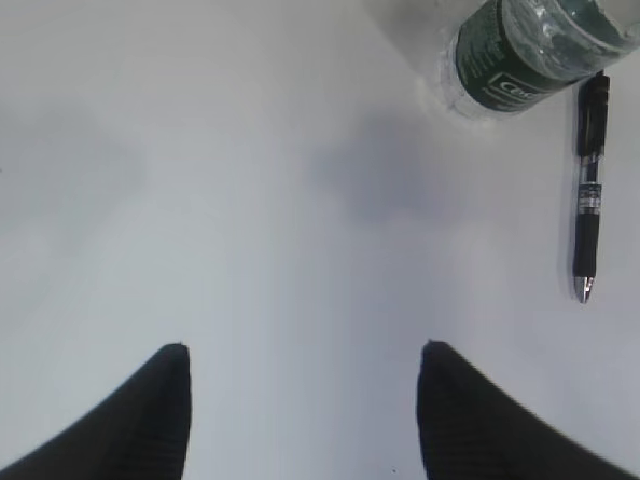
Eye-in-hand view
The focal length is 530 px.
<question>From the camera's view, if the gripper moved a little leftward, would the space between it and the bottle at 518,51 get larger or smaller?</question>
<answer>Larger</answer>
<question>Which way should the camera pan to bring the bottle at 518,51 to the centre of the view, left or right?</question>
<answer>Right</answer>
